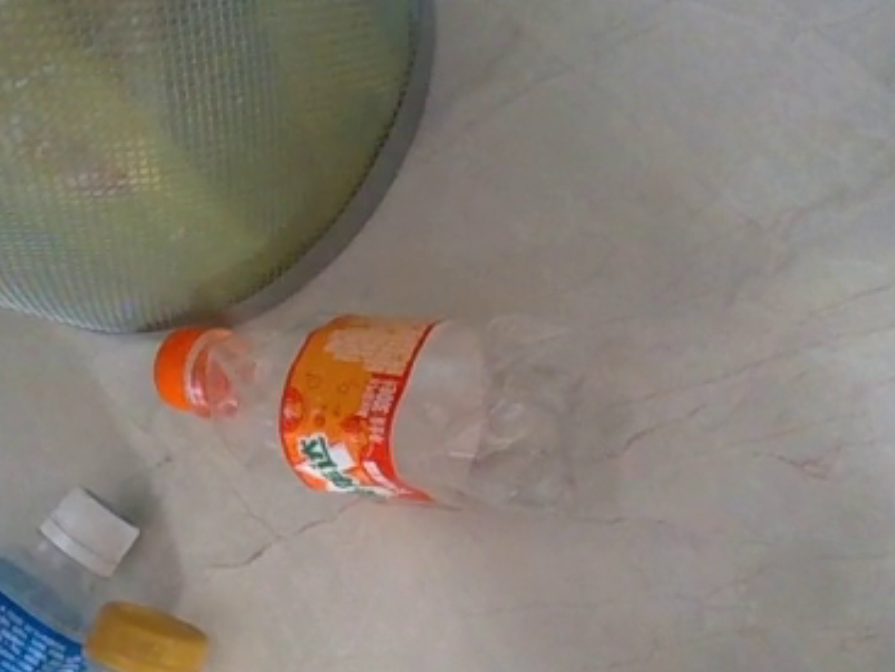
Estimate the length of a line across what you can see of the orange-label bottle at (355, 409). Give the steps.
Actual size ≈ 5.3 cm
Opposite edges: (353, 493), (358, 319)
Apparent size = √((358 − 353)² + (493 − 319)²) = 174 px
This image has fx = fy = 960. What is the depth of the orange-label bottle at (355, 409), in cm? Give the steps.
Distance = focal length × actual size ÷ apparent size = 960 × 5.3 ÷ 174 = 29.2 cm
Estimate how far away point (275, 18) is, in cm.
25.2
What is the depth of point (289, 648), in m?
0.338
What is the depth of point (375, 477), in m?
0.282
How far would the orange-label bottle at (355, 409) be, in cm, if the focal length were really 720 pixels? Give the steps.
Distance = focal length × actual size ÷ apparent size = 720 × 5.3 ÷ 174 = 21.9 cm
